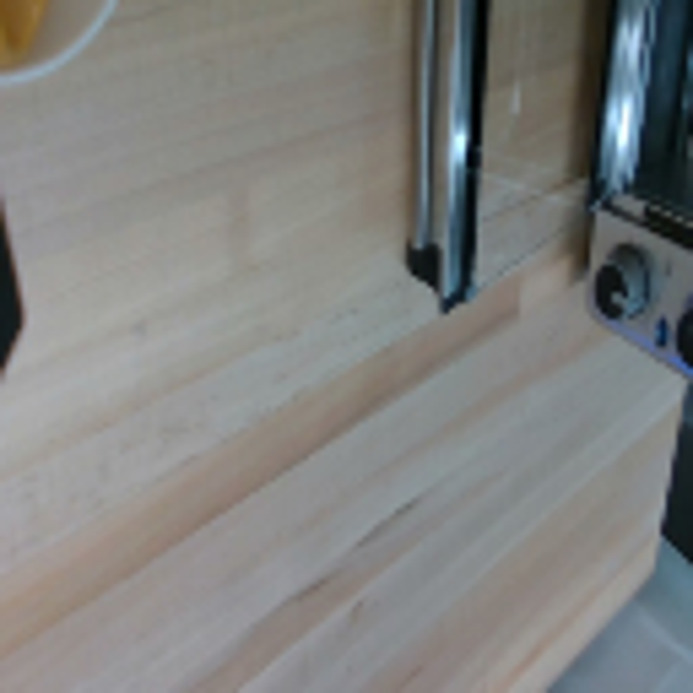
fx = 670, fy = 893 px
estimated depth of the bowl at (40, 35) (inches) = 9.4
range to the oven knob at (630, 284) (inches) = 19.4
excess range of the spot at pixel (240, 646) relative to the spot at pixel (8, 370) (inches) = 5.4
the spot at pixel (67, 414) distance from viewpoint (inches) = 12.9
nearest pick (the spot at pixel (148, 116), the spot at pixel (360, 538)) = spot at pixel (148, 116)
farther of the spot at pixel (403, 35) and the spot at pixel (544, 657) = spot at pixel (544, 657)
